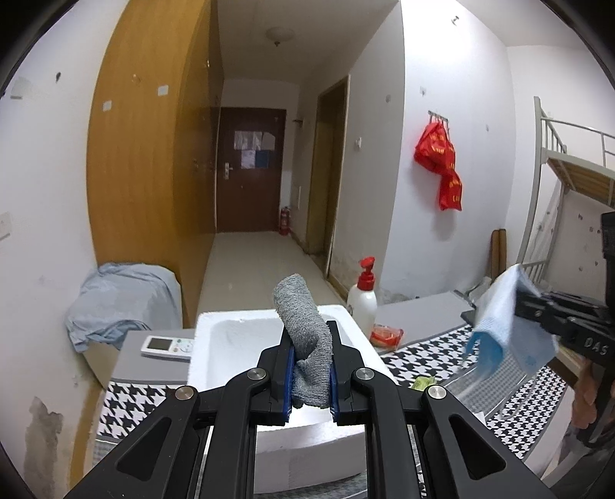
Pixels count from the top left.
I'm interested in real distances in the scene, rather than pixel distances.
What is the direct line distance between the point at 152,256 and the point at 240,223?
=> Around 2.64 meters.
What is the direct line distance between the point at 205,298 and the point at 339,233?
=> Around 1.31 meters.
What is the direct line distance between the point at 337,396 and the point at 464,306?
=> Around 0.72 meters.
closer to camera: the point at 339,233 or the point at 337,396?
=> The point at 337,396.
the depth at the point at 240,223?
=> Around 3.69 meters.
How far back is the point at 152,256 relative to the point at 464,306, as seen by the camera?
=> Around 0.53 meters.
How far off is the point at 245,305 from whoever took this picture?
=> Around 1.87 meters.
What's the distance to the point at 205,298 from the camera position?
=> Around 1.90 meters.
